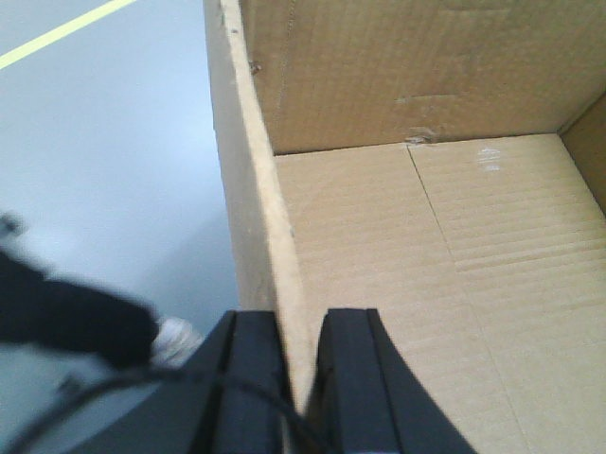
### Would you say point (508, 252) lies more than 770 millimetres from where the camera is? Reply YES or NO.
NO

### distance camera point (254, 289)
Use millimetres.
139

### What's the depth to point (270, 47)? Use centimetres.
26.6

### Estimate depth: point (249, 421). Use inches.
2.9

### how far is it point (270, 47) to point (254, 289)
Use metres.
0.171

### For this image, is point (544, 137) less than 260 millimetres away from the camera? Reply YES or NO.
NO

